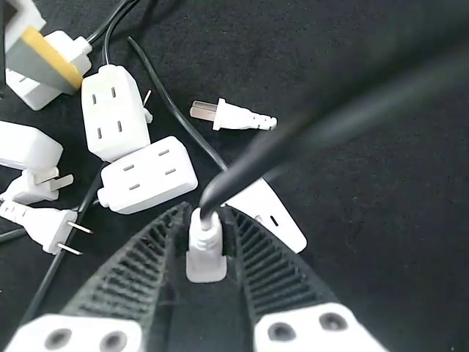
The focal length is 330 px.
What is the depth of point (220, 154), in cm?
20.7
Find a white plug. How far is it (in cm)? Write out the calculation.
Position in the image: (203, 259)
Opposite edges: (188, 245), (222, 245)
Span in pixels = 222 − 188 = 34 px
Physical span ≈ 1.2 cm
Depth = focal length × physical span / span in pixels = 330 × 1.2 / 34 = 11.6 cm
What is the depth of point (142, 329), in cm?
7.4
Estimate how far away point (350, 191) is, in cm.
19.4
